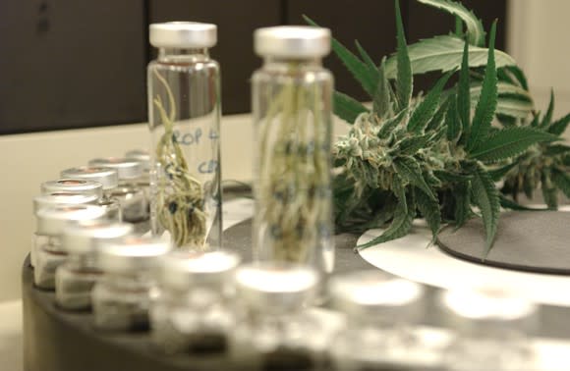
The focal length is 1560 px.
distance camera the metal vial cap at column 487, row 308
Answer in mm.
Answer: 358
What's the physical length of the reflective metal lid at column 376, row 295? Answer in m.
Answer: 0.022
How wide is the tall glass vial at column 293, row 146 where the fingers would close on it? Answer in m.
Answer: 0.020
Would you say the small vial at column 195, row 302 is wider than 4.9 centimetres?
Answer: no
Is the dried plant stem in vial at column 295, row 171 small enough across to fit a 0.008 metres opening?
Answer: no
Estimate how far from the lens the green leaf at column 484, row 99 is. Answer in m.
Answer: 0.490
